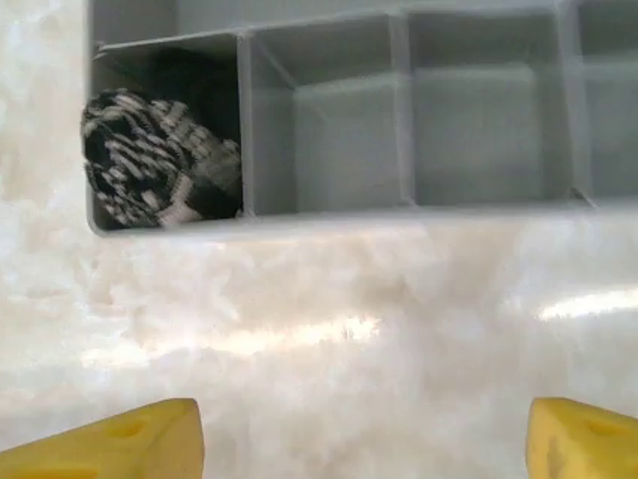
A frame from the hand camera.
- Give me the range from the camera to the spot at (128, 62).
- 244mm.
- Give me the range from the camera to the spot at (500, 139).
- 278mm.
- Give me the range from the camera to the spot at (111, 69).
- 244mm.
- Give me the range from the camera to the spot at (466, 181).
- 281mm.
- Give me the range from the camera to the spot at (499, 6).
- 208mm.
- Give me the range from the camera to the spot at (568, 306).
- 270mm.
